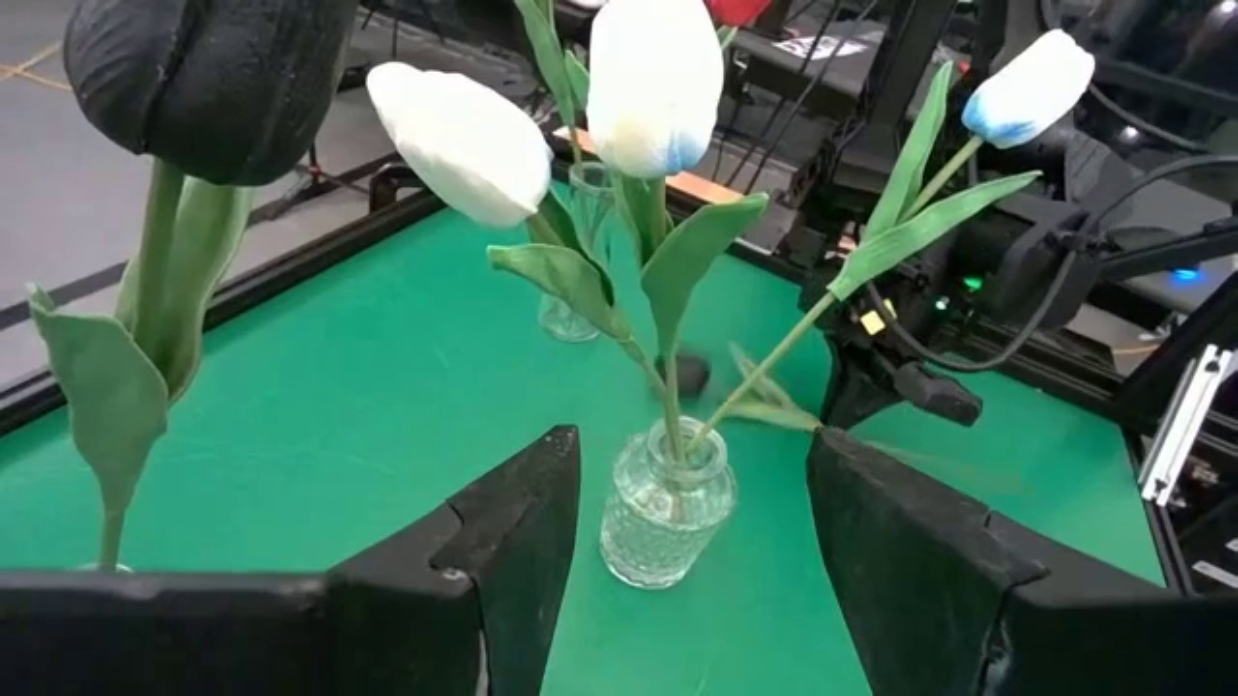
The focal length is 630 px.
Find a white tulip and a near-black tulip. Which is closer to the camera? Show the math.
White tulip: at (654, 55), depth ≈ 13.7 cm
Near-black tulip: at (204, 76), depth ≈ 8.9 cm
Depths: 8.9 < 13.7
Closer to the camera: near-black tulip
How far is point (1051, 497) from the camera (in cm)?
52.4
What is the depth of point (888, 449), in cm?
52.2
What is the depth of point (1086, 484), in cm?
54.7
